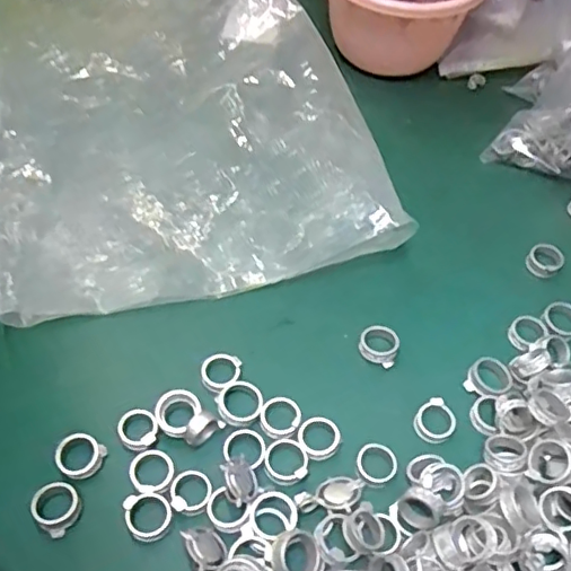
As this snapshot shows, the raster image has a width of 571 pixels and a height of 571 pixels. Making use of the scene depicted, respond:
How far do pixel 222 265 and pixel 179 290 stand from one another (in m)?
0.038

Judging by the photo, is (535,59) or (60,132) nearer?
(60,132)

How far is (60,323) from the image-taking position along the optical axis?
0.427 m

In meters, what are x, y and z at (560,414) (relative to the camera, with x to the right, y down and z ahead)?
(0.163, 0.077, 0.373)

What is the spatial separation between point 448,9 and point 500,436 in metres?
0.358

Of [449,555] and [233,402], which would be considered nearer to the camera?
[449,555]

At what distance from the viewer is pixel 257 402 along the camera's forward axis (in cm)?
39.8

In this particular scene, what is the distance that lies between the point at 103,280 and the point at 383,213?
0.200 meters

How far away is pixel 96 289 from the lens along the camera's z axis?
1.443 ft

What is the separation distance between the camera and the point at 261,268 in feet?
1.504

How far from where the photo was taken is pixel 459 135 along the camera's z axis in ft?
1.874

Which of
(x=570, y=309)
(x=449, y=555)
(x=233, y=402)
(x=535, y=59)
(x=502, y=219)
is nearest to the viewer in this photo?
(x=449, y=555)

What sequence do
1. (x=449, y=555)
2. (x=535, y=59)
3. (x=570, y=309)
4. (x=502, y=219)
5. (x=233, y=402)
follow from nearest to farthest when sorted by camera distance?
(x=449, y=555) < (x=233, y=402) < (x=570, y=309) < (x=502, y=219) < (x=535, y=59)

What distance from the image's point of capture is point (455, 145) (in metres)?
0.562

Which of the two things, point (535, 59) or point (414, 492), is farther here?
point (535, 59)

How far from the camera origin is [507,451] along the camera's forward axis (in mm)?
385

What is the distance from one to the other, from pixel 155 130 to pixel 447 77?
27.4 cm

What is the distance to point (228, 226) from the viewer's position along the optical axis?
484mm

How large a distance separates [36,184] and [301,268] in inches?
8.39

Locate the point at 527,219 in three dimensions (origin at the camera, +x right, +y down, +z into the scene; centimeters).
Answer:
(19.3, -5.2, 51.4)

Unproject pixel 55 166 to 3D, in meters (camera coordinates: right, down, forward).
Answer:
(-0.179, -0.092, 0.498)

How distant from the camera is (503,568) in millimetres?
337

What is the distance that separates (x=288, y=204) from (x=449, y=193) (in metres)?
0.137
